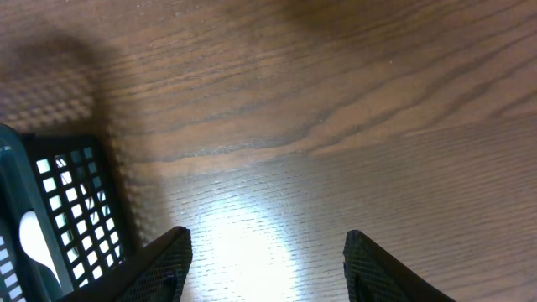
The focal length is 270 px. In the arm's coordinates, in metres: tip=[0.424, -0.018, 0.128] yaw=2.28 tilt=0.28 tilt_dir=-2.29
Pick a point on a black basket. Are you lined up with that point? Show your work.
Black basket: pixel (59, 176)
Going straight down, the gripper lands at: (273, 167)
Offset right in the image: about -0.139 m
Offset up in the image: about 0.004 m
Image right, in the arm's axes = (cos(yaw), sin(yaw)) = (cos(2.28), sin(2.28)) = (-0.651, 0.759)
Image up, in the arm's axes = (-sin(yaw), cos(yaw)) = (-0.759, -0.651)
Move = offset right * image right + offset up * image up = -0.139 * (-0.651, 0.759) + 0.004 * (-0.759, -0.651) = (0.087, -0.108) m
Target = tip + move = (0.424, -0.018) + (0.087, -0.108) = (0.511, -0.126) m
Length of the move = sqrt(0.087^2 + (-0.108)^2) = 0.139 m
Lined up (within 0.02 m)? 0.139 >= 0.02, so no
